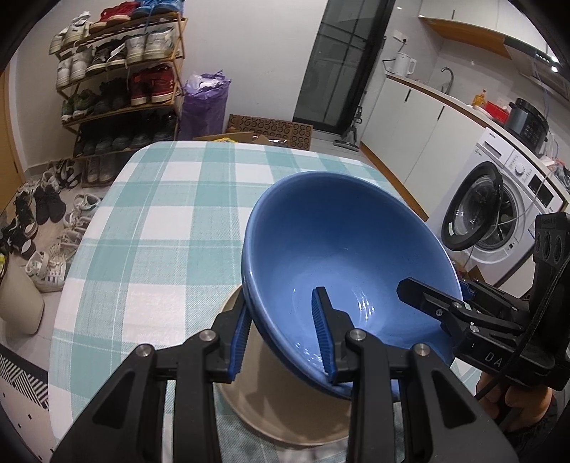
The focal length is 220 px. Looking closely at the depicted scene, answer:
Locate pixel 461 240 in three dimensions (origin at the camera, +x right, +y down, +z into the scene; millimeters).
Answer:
(771, 15, 720)

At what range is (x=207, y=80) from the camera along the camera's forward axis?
70.5 cm

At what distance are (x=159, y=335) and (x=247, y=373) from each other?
4.07 inches

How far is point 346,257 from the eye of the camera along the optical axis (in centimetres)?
19.9

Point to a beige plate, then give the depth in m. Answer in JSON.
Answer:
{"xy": [271, 402], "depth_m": 0.160}

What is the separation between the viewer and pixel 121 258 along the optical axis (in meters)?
0.236

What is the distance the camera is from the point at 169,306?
21.7cm

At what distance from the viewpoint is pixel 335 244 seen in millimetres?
199

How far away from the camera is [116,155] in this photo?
0.894 meters

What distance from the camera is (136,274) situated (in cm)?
22.9

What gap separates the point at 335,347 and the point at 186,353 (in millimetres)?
55

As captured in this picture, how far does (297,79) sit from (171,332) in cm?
125.7

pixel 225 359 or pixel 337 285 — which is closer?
pixel 225 359

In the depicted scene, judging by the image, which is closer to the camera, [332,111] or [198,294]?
[198,294]

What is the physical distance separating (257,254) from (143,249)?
220 mm

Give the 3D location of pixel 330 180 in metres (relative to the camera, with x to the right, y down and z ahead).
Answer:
(0.039, -0.047, 0.176)

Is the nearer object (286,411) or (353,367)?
(353,367)

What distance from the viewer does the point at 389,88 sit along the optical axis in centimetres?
146.8
